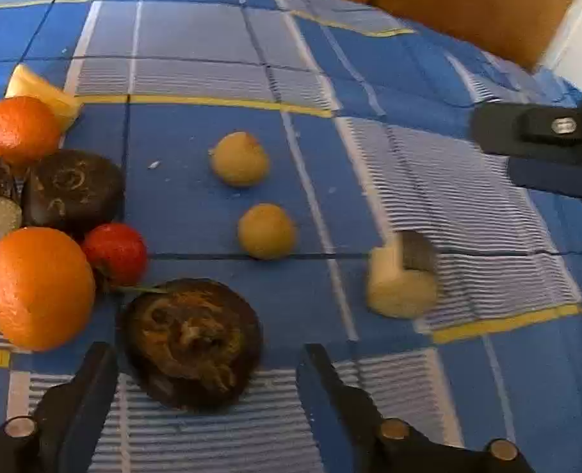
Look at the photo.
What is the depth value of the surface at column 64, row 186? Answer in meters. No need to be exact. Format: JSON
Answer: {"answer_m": 0.13}
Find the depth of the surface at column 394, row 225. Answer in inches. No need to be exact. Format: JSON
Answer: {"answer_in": 8}
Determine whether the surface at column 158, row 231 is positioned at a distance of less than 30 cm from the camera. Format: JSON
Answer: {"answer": true}
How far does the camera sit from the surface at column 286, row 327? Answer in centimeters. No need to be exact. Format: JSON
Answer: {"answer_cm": 16}
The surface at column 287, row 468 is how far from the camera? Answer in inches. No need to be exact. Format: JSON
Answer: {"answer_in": 5}
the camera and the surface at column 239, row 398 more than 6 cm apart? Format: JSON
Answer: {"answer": true}
